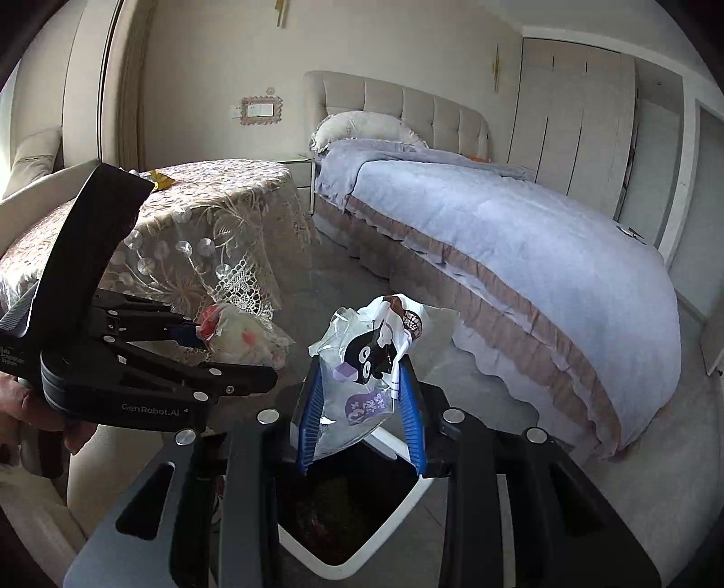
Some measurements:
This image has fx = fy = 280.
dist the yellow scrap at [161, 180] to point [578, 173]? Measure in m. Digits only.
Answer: 3.410
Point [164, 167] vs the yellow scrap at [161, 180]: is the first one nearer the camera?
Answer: no
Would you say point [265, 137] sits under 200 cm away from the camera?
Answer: yes
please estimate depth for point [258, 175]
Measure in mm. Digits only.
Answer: 477
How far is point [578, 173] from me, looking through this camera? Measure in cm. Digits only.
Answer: 209.5
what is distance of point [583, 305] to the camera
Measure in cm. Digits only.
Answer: 47.4
